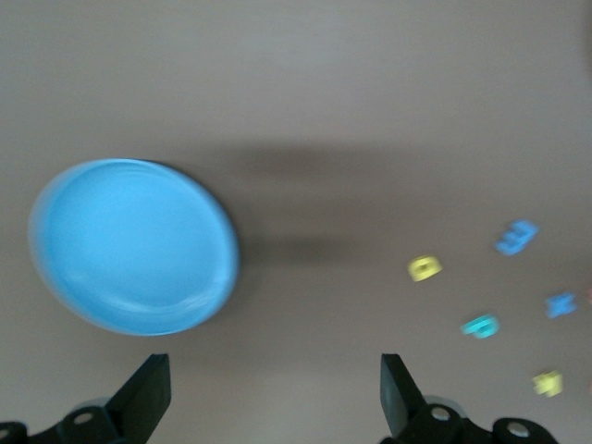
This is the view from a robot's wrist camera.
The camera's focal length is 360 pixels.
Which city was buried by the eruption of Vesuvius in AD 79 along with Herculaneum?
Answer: Pompeii was buried in the AD 79 eruption.
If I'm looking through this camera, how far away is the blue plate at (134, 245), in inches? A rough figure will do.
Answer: around 15 inches
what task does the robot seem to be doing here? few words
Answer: Probably putting small letters on a plate
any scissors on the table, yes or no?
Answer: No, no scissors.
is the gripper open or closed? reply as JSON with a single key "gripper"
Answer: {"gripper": "open"}
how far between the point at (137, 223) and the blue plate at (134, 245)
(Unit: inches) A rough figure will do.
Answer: around 1 inch
